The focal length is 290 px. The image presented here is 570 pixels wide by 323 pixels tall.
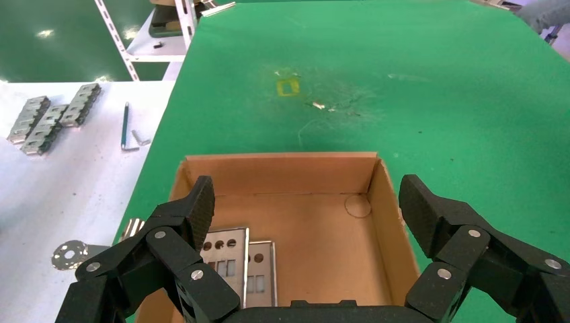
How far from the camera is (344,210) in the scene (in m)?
0.281

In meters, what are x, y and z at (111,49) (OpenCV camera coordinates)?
(-1.199, -0.799, 2.002)

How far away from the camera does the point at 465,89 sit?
1.335ft

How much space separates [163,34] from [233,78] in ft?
4.115

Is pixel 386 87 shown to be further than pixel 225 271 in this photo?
Yes

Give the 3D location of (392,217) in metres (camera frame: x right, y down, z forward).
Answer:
(0.086, 0.042, 0.235)

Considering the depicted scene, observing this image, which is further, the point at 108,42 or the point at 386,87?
the point at 108,42

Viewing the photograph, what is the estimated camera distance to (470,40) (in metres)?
0.494

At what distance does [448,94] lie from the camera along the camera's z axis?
1.311 ft

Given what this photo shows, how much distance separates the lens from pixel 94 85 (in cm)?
58.7

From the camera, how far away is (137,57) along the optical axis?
52.05 inches

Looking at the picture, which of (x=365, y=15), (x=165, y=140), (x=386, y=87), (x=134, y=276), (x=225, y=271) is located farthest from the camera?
(x=365, y=15)

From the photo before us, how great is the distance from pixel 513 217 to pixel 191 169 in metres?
0.309

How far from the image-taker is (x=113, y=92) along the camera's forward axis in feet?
1.954

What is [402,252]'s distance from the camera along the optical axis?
21.4cm

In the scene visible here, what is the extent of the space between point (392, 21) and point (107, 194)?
0.567 meters

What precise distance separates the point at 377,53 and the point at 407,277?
372mm

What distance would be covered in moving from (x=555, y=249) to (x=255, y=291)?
267 millimetres

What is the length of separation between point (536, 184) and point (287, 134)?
271 mm

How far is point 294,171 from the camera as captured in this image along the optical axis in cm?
27.0

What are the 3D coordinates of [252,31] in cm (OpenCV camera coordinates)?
(-5.8, -23.5, 51.1)

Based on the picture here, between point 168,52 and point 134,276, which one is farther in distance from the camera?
point 168,52

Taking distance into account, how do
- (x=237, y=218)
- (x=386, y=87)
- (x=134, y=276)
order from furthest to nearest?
(x=386, y=87), (x=237, y=218), (x=134, y=276)
